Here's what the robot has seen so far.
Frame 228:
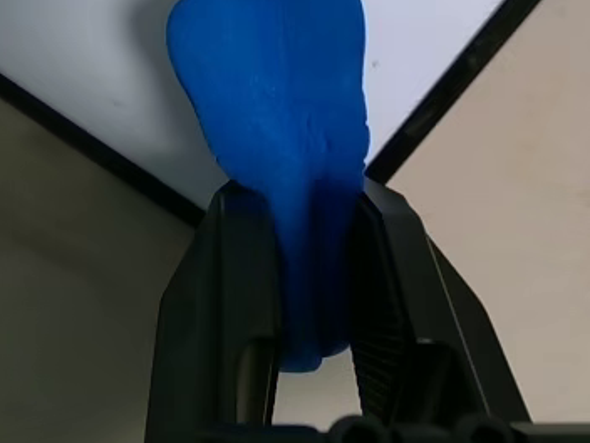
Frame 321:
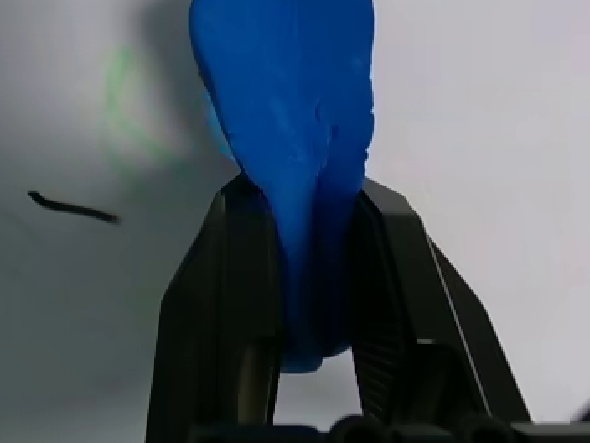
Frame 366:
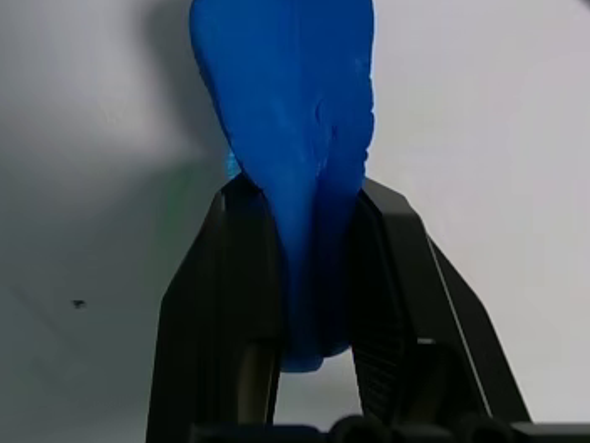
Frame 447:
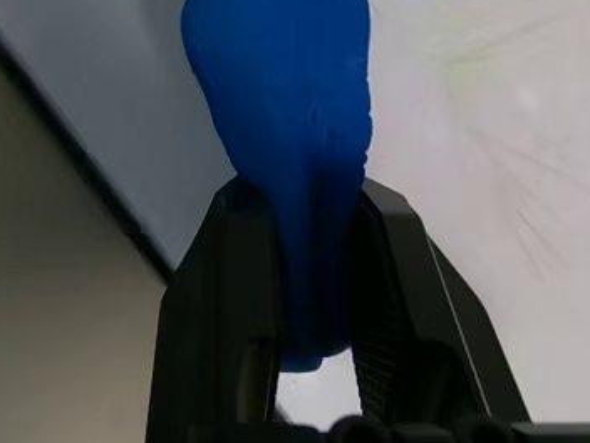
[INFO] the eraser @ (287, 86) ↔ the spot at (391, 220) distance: 29 millimetres
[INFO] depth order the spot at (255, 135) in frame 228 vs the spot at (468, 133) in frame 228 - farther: the spot at (468, 133) in frame 228
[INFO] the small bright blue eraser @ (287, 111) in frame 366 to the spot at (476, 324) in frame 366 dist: 48 millimetres
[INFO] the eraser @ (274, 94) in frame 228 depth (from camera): 114 millimetres
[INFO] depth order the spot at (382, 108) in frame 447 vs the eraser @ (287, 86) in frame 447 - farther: the spot at (382, 108) in frame 447
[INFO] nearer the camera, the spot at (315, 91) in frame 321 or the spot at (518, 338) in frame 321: the spot at (315, 91) in frame 321
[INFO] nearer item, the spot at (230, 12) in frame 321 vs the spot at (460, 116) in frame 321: the spot at (230, 12) in frame 321
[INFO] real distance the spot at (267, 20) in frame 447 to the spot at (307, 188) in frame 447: 30 millimetres
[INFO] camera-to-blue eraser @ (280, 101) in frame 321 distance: 113 millimetres
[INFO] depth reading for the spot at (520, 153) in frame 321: 166 millimetres
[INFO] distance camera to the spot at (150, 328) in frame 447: 173 millimetres
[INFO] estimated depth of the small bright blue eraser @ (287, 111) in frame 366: 115 millimetres
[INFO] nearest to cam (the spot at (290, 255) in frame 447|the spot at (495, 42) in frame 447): the spot at (290, 255) in frame 447
